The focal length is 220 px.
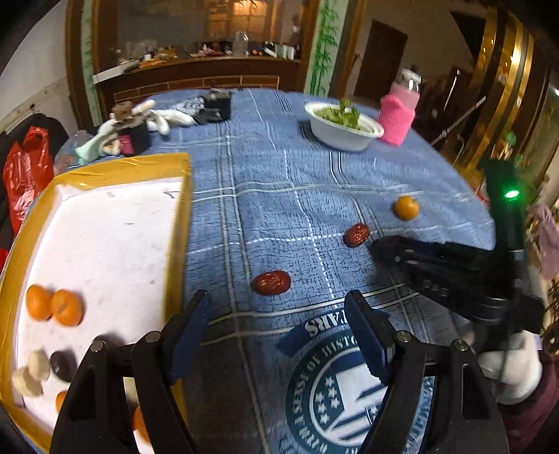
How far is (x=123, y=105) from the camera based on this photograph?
216 millimetres

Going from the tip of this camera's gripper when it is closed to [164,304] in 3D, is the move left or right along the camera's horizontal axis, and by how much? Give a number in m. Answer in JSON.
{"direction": "left", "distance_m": 0.070}

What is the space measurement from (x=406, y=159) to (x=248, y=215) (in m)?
0.375

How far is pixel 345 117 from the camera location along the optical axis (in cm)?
33.7

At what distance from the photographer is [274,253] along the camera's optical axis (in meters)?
0.192

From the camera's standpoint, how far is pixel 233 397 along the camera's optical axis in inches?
4.42

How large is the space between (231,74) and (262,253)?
109.6cm

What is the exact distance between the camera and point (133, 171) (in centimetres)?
21.3

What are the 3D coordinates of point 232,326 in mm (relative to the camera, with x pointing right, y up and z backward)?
(-34, -68, -147)

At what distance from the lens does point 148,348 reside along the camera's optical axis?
6.3 cm

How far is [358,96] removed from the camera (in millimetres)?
3639

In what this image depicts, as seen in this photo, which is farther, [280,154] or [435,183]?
[435,183]

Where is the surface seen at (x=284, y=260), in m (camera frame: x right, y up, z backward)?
(0.005, -0.023, -0.191)

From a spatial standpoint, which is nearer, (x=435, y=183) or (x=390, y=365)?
(x=390, y=365)

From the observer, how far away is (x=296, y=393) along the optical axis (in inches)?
4.73

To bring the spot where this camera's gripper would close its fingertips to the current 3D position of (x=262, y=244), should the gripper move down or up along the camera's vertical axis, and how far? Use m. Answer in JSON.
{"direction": "up", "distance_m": 0.025}

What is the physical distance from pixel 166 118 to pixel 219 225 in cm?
25.5

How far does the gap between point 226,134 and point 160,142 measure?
11.8 cm

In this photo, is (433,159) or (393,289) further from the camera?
(433,159)

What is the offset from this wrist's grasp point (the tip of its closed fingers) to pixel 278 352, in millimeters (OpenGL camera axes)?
(1, -50, -8)

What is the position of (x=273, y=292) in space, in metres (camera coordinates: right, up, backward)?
(-0.004, -0.044, -0.161)

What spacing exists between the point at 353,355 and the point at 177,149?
1.143 ft

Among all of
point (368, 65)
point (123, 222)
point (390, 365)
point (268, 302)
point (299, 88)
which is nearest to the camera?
point (390, 365)

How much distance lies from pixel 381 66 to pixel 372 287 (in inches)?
194.40

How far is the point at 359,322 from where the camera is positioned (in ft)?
0.292

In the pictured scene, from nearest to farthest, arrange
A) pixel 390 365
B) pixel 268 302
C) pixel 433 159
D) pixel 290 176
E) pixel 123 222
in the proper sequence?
pixel 390 365
pixel 268 302
pixel 123 222
pixel 290 176
pixel 433 159

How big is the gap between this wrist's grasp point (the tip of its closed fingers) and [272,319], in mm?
39
